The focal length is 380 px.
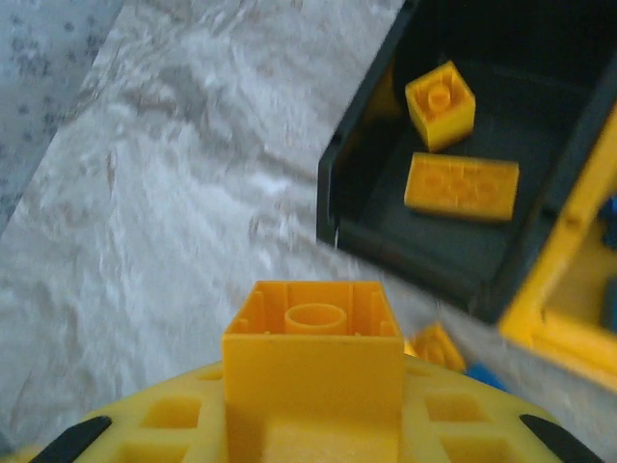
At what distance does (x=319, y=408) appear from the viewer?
6.1cm

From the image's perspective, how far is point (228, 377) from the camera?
0.06m

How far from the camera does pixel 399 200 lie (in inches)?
10.63

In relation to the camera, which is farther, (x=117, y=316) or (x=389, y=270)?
(x=117, y=316)

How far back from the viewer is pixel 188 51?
0.39 metres

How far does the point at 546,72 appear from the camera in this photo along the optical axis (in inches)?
9.74

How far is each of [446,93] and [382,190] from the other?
3.05 inches

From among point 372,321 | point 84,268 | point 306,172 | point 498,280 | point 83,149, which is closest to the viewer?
point 372,321

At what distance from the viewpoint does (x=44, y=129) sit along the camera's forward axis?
467 millimetres

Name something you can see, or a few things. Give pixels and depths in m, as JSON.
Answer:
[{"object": "square yellow lego", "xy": [441, 104], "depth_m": 0.234}, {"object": "flat yellow lego", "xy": [461, 185], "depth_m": 0.237}]

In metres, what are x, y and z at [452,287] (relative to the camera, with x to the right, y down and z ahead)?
(0.080, 0.032, 0.212)

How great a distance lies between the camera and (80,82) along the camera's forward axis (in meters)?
0.48

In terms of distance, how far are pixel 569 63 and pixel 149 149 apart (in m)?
0.35

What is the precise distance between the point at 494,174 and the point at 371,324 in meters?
0.18

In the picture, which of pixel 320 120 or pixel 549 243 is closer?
pixel 549 243

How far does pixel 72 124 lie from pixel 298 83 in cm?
28.1

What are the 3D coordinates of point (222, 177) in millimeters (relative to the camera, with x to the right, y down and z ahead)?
(-78, -48, 335)

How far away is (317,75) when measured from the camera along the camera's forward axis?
1.060 ft
